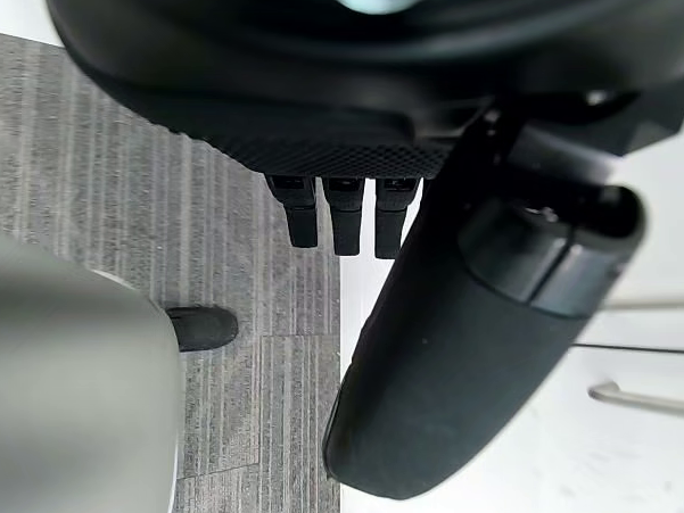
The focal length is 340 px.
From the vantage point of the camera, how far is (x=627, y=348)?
216 millimetres

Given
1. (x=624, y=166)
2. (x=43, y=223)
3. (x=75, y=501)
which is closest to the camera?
(x=75, y=501)

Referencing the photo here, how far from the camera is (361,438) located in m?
0.06

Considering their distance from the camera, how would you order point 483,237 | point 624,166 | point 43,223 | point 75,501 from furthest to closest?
point 43,223, point 624,166, point 75,501, point 483,237

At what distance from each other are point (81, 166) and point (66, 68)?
0.15 m

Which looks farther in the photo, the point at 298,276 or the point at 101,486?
the point at 298,276

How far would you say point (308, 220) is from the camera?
0.15m

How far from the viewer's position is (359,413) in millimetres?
60

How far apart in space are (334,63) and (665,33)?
0.04 meters

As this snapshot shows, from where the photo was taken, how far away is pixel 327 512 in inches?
22.85

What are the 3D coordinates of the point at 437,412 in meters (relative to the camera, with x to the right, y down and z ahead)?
(0.016, 0.026, 0.054)

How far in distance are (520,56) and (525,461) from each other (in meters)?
0.34

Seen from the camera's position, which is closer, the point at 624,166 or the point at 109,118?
the point at 624,166

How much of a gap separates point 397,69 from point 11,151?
26.52 inches

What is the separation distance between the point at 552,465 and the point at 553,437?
0.02m

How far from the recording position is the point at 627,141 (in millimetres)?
44

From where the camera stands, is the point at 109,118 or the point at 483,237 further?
the point at 109,118

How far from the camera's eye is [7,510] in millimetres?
108

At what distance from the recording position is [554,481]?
9.96 inches

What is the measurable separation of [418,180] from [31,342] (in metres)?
0.16

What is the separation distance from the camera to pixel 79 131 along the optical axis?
21.43 inches

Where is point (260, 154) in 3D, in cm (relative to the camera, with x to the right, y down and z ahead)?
(-1.7, -2.2, 7.6)

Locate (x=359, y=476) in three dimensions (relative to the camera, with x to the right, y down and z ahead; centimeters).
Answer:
(0.3, 4.4, 6.5)
